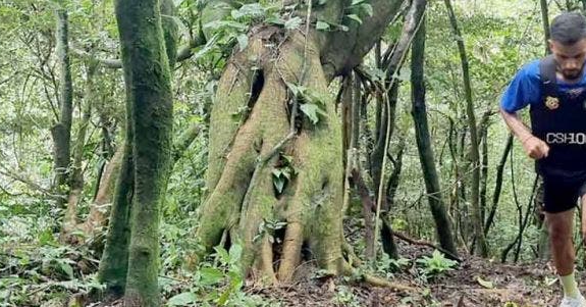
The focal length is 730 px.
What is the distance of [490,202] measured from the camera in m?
20.2

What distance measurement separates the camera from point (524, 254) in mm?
18523

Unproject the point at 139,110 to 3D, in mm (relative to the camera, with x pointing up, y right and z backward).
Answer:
(202, -723, -3537)

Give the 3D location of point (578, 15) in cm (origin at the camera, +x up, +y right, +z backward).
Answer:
(94, 195, -489)

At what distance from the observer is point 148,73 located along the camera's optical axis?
354 centimetres

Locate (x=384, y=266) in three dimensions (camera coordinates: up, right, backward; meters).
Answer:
(-1.15, 0.93, -7.42)

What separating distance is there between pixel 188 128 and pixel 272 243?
3644mm

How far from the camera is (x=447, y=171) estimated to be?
61.1ft

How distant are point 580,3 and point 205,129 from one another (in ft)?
21.7

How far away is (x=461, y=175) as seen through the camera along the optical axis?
52.3 feet

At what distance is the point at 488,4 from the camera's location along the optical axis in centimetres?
1481

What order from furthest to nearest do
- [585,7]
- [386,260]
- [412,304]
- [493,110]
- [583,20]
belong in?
[493,110] > [585,7] > [386,260] > [412,304] > [583,20]

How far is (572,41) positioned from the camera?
486 cm

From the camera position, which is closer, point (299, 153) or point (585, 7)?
point (299, 153)

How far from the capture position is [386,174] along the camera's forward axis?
1482 centimetres

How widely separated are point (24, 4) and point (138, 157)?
23.7 ft

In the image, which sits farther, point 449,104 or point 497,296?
point 449,104

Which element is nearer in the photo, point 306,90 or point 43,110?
point 306,90

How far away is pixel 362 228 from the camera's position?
923cm

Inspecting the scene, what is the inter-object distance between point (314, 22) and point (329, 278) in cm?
272

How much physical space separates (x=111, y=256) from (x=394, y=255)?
4.45 m

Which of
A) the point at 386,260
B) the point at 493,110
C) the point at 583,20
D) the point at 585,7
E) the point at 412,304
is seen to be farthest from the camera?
the point at 493,110

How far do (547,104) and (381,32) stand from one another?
3.19m
